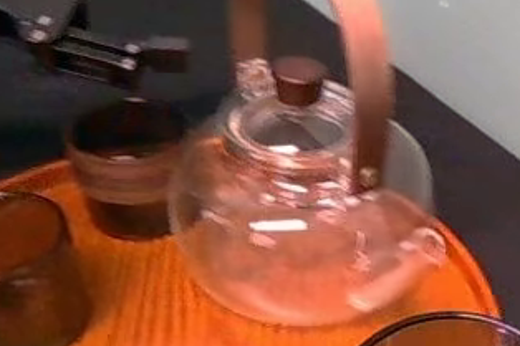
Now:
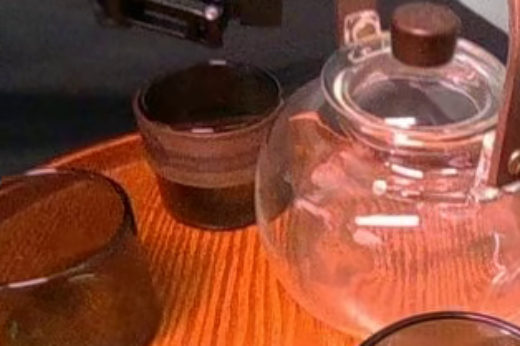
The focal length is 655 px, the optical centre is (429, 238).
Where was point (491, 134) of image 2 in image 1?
[348, 157]
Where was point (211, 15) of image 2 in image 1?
[129, 66]
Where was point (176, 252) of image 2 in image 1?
[103, 257]
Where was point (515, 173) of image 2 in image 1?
[367, 185]
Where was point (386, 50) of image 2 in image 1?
[272, 92]
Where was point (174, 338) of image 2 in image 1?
[105, 325]
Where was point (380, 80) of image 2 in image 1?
[267, 116]
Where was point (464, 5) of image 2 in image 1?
hidden
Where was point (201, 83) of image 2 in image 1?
[120, 116]
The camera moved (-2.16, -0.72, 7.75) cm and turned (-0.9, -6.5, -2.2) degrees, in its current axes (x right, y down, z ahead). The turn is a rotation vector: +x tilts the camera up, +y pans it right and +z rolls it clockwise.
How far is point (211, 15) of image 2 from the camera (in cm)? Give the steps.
In image 1: (129, 66)
Lens distortion: small
With the camera's turn undone = (129, 66) rotated by (0.9, 6.5, 2.2) degrees = (220, 53)
Parallax in y = 53 - 15 = 38 px
Pixels from centre = 53 - 238 = -185 px
Depth = (focal length * move down - pixels from centre * move ahead) / parallax = (655 * (-0.72) - (-185) * 7.75) / 38 = (-471.6 - (-1433.75)) / 38 = 962.15 / 38 = 25.3 cm
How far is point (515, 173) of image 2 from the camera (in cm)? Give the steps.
In image 1: (367, 185)
Lens distortion: small
With the camera's turn undone = (367, 185) rotated by (0.9, 6.5, 2.2) degrees = (444, 174)
Parallax in x = 444 - 515 = -71 px
Pixels from centre = 444 - 429 = 15 px
Depth = (focal length * move right - pixels from centre * move ahead) / parallax = (655 * (-2.16) - 15 * 7.75) / (-71) = (-1414.8 - 116.25) / (-71) = -1531.05 / (-71) = 21.6 cm
